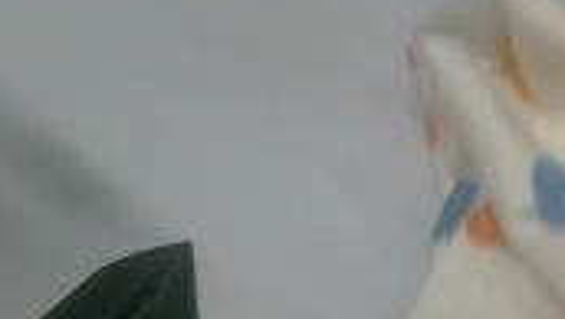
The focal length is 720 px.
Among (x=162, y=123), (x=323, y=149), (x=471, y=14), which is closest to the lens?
(x=471, y=14)

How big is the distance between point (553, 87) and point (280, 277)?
0.11 metres

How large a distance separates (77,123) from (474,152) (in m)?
0.19

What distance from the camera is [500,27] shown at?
0.732ft

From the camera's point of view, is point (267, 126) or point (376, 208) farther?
point (267, 126)

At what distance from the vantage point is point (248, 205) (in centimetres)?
26.9

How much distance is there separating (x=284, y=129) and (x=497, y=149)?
4.71 inches

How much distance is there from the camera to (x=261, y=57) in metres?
0.34

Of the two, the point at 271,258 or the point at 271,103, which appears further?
the point at 271,103

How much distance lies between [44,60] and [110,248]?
141 mm

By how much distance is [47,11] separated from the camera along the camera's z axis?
41.0cm

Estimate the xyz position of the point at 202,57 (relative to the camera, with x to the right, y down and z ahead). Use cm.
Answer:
(-3.5, -4.6, 35.1)

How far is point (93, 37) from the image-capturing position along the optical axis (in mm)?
381

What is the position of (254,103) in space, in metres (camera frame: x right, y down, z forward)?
(-0.010, -0.023, 0.316)

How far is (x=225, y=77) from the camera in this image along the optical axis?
33.5 cm

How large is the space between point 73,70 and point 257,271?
6.56 inches

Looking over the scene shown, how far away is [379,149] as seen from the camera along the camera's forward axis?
0.915ft

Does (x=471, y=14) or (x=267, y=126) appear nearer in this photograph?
(x=471, y=14)

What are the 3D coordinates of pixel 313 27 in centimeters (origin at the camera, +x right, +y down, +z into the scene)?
(1.7, -6.2, 35.4)

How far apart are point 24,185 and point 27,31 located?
12.2 centimetres

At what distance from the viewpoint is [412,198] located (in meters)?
0.26

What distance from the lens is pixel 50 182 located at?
302 millimetres

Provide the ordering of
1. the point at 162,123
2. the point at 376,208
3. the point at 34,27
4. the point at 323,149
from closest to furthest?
the point at 376,208 → the point at 323,149 → the point at 162,123 → the point at 34,27
